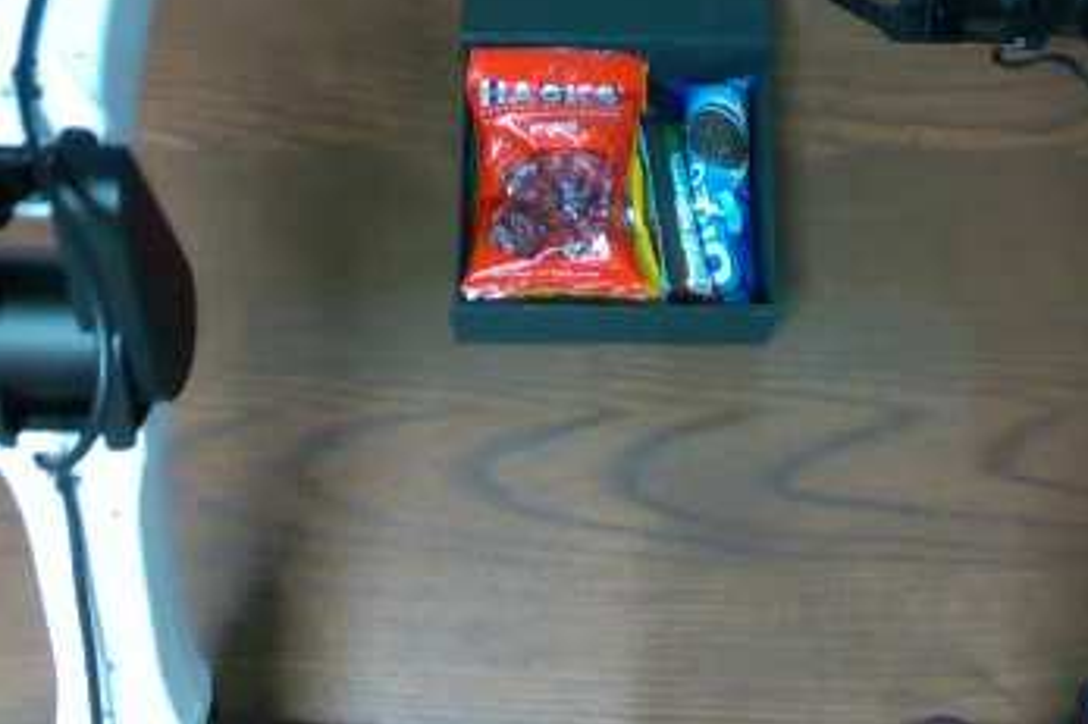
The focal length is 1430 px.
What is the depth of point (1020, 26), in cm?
81.1
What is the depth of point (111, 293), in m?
0.53
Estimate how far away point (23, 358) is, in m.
0.55
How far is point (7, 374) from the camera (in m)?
0.55
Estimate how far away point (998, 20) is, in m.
0.82
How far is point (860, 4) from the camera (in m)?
0.89
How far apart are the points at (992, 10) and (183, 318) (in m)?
0.48
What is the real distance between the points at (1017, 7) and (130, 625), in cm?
56.0
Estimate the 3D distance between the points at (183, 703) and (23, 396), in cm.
19.6
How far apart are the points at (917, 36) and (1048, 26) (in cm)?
7.2
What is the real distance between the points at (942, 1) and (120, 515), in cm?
51.8
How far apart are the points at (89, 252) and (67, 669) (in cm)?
22.6
